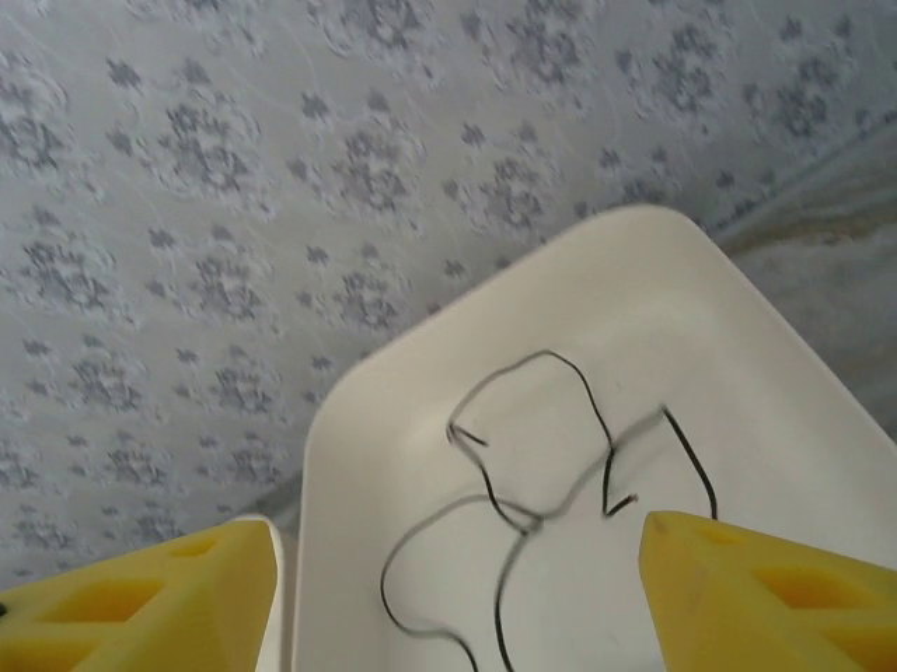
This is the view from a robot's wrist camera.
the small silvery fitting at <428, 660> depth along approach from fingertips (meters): no small silvery fitting visible
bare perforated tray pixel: no bare perforated tray in this image
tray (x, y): <422, 350>
